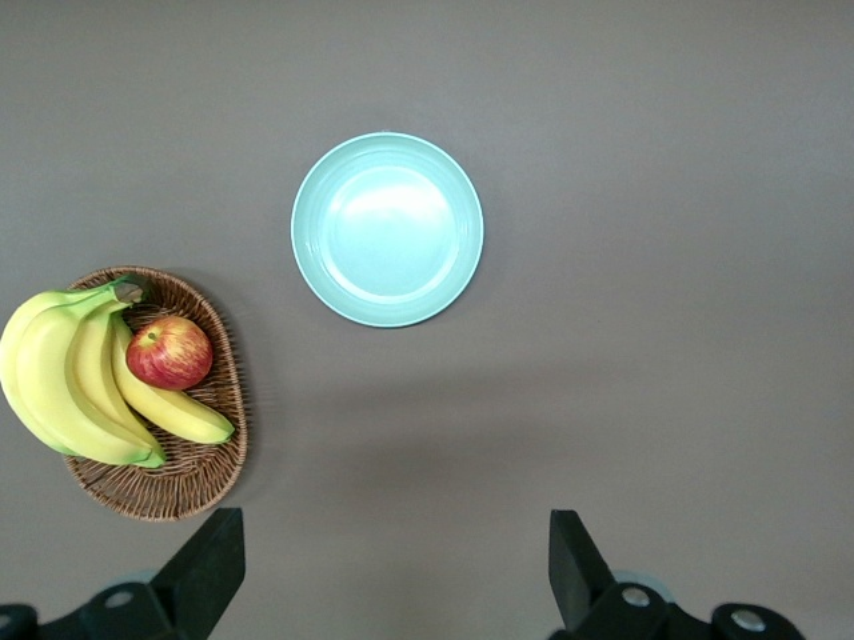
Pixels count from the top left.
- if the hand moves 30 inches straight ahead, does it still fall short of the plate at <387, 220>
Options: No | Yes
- No
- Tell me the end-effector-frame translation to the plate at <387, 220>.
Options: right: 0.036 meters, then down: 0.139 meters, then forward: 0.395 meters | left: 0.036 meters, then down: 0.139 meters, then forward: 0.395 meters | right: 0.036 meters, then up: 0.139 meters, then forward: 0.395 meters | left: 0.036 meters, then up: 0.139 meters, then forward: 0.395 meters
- left: 0.036 meters, then up: 0.139 meters, then forward: 0.395 meters
